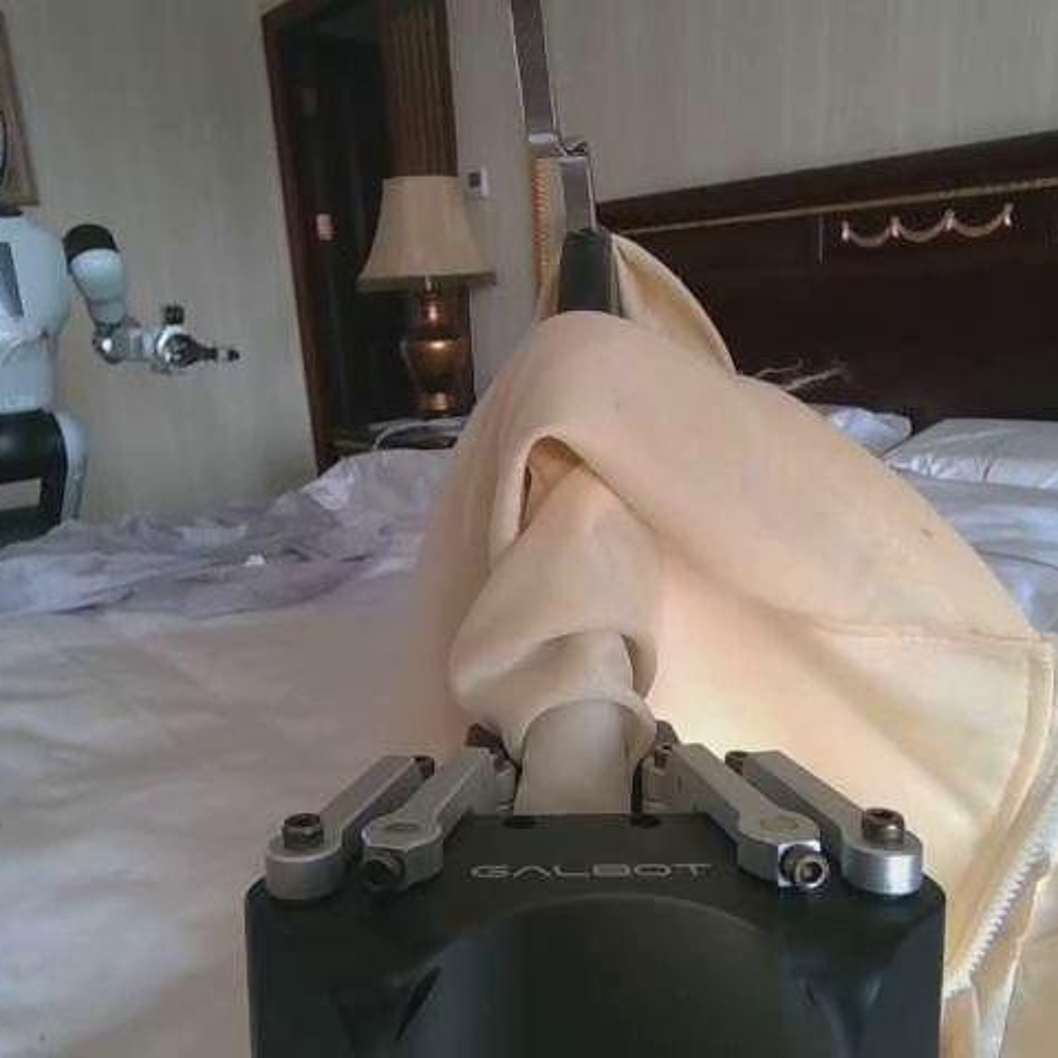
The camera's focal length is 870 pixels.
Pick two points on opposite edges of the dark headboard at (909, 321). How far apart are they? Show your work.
True span ≈ 52.6 cm
Edge pixels: (909, 155), (909, 413)
Span in the image = 413 − 155 = 258 px
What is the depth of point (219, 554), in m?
1.242
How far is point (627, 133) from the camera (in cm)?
231.6
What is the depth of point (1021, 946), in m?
0.488
